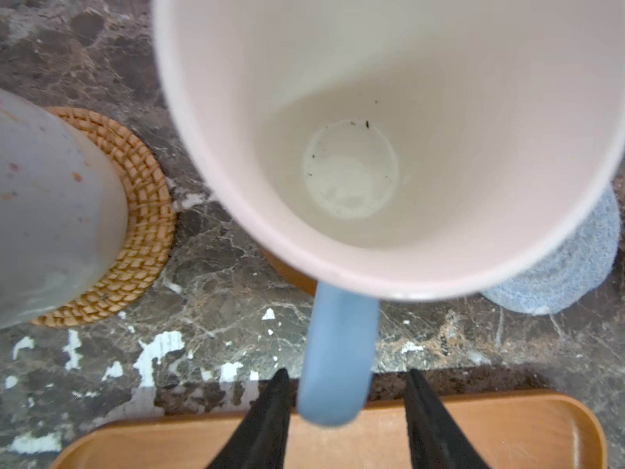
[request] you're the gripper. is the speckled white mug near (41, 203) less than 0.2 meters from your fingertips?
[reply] yes
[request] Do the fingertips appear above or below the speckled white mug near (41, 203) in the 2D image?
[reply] below
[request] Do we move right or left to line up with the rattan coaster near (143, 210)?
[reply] left
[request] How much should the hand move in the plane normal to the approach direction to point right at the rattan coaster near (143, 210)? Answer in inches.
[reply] left: 4.2 inches; up: 1.4 inches
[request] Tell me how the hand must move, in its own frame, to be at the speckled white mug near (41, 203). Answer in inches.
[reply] left: 4.0 inches; up: 2.3 inches; forward: 0.8 inches
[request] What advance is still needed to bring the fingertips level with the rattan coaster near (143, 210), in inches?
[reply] 2.6 inches
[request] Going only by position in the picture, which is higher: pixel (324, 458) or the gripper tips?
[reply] the gripper tips
